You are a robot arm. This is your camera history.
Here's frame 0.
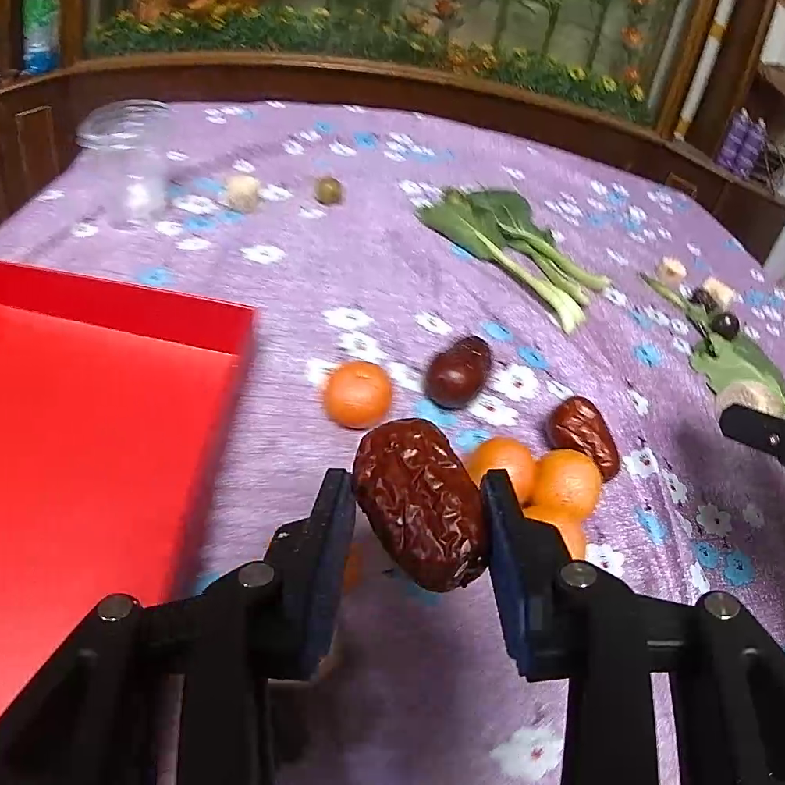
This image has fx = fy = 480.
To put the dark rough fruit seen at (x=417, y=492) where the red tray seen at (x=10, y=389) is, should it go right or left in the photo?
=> Left.
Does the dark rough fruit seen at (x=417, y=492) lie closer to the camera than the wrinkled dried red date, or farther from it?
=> Closer.
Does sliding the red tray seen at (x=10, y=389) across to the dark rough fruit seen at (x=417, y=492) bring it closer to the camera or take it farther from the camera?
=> Closer.
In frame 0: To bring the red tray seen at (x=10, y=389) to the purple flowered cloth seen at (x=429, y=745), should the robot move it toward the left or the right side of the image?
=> Right.
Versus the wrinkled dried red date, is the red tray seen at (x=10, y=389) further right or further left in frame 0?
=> Left.
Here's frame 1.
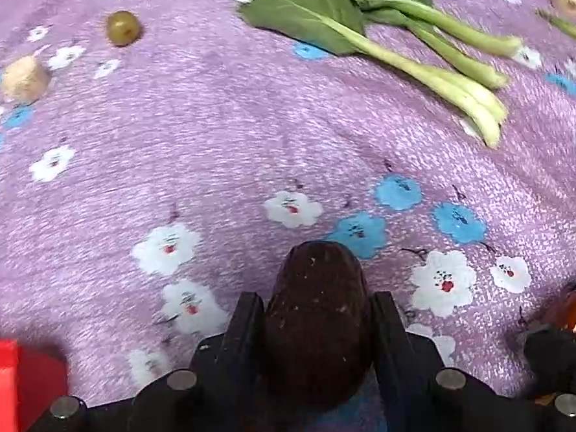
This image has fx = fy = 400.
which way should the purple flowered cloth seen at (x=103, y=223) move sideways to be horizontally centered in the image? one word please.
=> Right.
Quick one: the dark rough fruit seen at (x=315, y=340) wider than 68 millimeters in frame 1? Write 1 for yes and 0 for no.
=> 0
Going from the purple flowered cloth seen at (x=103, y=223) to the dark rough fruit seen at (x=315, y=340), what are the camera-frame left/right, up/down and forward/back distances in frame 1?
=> 91 millimeters right, then 26 millimeters down, then 57 millimeters back.
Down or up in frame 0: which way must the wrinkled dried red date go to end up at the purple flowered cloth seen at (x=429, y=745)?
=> Down.
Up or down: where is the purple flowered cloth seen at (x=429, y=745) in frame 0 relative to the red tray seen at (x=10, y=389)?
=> Down.
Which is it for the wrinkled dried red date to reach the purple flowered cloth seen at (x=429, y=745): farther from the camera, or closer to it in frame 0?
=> Closer.
